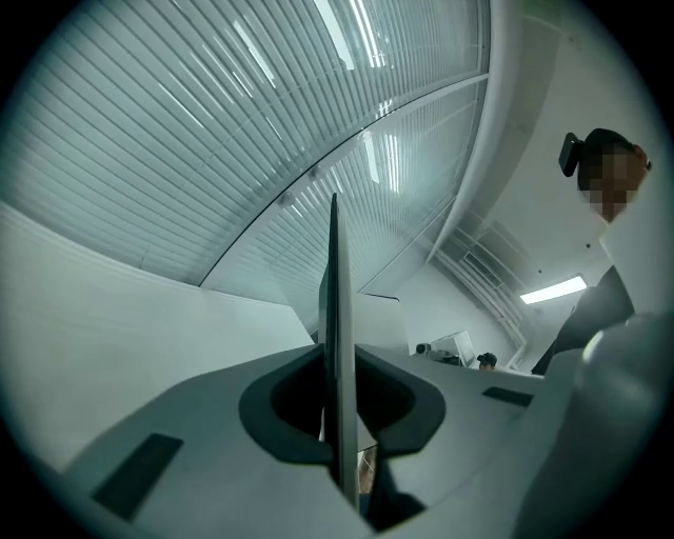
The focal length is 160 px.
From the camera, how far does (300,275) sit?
0.689 meters

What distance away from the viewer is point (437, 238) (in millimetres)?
2514

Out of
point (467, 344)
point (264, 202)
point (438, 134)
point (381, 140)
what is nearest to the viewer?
point (467, 344)

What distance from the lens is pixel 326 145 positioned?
34.9 cm

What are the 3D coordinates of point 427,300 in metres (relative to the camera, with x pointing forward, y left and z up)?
(3.494, -2.146, -0.771)

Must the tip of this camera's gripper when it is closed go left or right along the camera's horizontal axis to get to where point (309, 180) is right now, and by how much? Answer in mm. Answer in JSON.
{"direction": "left", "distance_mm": 79}

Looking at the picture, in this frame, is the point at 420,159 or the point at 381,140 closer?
the point at 381,140

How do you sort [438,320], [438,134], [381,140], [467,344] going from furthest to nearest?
[438,320] → [438,134] → [381,140] → [467,344]

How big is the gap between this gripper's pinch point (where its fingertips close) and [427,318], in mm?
4050

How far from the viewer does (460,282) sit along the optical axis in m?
3.617

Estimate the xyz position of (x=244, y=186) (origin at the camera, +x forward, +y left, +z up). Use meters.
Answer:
(0.306, 0.209, 0.185)

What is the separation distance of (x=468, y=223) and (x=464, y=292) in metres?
1.860

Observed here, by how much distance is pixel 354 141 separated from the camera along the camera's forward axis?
377mm

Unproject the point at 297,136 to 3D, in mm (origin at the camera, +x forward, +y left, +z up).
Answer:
(293, 91, 300)

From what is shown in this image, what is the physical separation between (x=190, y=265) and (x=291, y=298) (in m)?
0.489

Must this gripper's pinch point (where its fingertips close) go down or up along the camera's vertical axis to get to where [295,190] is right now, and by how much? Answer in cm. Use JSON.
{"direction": "up", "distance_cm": 24.7}

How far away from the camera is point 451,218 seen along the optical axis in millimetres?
2068

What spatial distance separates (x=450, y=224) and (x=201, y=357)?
325.6cm

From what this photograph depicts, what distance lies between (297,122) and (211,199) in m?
0.251

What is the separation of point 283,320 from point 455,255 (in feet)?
13.701

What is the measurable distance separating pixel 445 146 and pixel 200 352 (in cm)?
134.1

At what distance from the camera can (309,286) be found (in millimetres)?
808

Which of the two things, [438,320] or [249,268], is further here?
[438,320]

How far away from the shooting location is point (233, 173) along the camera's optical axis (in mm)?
269

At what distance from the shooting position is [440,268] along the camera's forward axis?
3.711 m

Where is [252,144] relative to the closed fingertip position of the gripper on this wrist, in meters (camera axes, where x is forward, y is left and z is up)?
(0.142, 0.182, 0.306)

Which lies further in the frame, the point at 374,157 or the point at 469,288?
the point at 469,288
